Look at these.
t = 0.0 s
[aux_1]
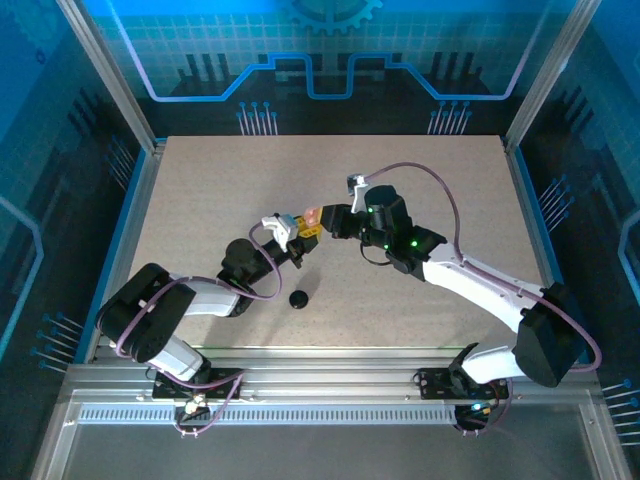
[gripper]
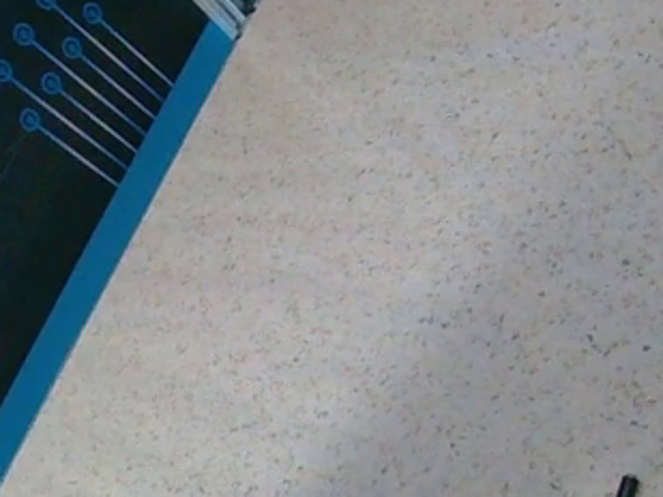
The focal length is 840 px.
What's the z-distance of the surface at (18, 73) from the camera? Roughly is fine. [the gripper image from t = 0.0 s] 69 cm
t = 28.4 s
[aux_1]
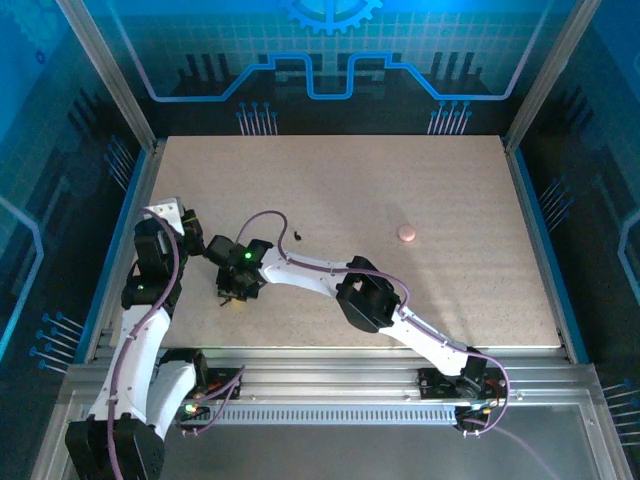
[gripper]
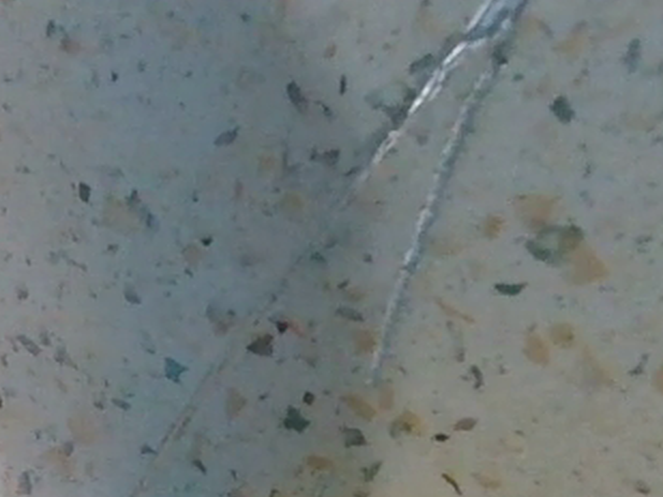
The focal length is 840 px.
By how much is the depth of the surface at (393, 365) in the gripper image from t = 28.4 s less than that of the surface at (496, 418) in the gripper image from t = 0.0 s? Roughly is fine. 30 cm
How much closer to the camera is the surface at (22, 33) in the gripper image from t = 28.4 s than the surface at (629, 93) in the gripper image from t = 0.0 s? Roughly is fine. 35 cm
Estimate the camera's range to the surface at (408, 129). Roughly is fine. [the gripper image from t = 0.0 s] 53 cm
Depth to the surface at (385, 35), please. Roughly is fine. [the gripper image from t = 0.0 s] 60 cm
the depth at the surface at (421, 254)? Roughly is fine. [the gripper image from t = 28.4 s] 7 cm
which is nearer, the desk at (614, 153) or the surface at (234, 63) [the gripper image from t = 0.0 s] the desk at (614, 153)
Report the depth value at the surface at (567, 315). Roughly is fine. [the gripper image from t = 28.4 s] 7 cm
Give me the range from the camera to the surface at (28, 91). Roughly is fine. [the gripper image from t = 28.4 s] 8 cm
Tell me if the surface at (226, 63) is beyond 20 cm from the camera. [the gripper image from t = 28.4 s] no
